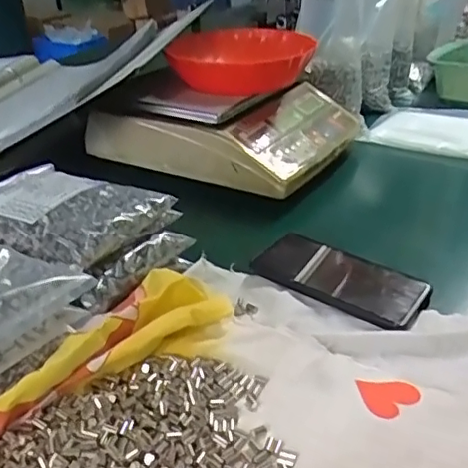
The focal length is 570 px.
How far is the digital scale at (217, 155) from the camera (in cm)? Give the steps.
Edges: (108, 95), (346, 148)
Actual size ≈ 35.5 cm
Size in the image = sqrt((346 - 108)^2 + (148 - 95)^2) = 244 px
Depth = focal length * actual size / size in the image = 570 * 35.5 / 244 = 82.9 cm
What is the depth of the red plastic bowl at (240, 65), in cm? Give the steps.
Edges: (164, 56), (313, 56)
Actual size ≈ 21.3 cm
Size in the image = 313 - 164 = 149 px
Depth = focal length * actual size / size in the image = 570 * 21.3 / 149 = 81.5 cm
